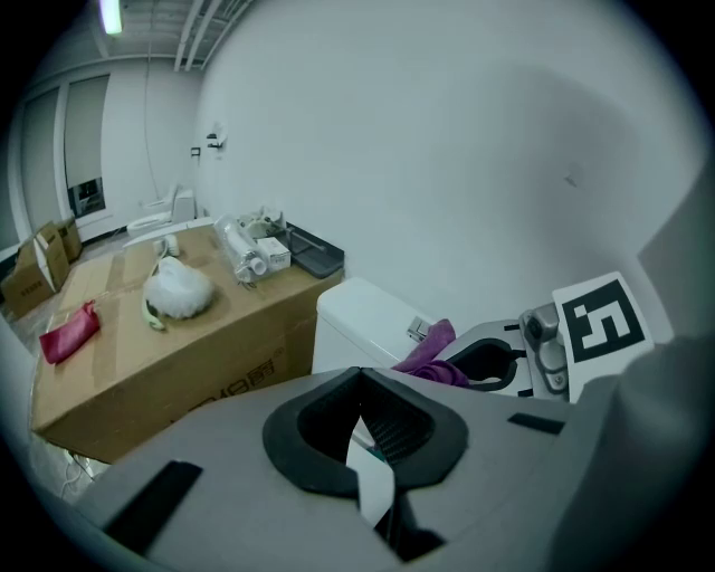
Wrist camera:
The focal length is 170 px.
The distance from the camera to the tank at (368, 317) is 25.7 centimeters.
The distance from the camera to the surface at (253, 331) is 31.7 centimeters.
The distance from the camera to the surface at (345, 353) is 26.8 centimeters.
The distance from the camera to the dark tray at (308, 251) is 51.7 centimeters.
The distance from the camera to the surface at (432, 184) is 29.5 centimeters.
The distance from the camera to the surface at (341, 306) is 26.4 centimeters.
